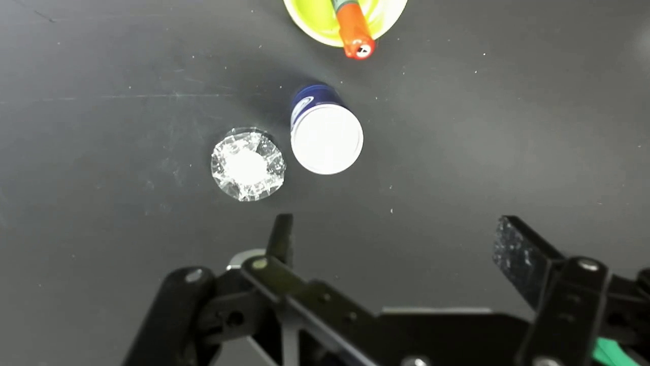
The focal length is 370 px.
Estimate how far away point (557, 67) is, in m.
0.38
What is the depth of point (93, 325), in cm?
44.5
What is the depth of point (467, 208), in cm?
43.4
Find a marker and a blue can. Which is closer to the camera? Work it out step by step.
Marker: at (357, 39), depth ~ 23.4 cm
Blue can: at (326, 126), depth ~ 26.9 cm
Compare the depths: 23.4 < 26.9
Closer to the camera: marker
